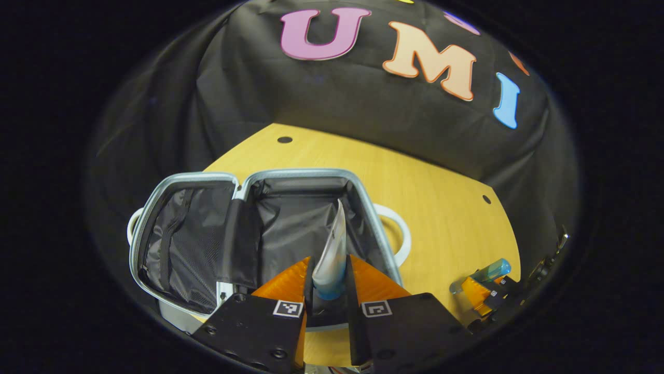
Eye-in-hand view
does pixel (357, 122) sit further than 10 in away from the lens Yes.
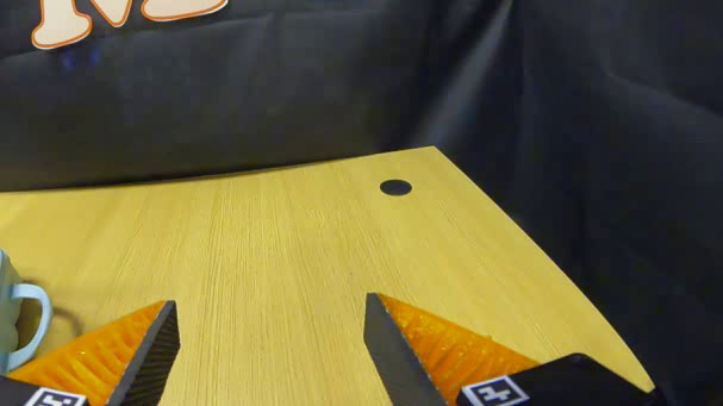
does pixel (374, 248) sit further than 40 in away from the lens No.
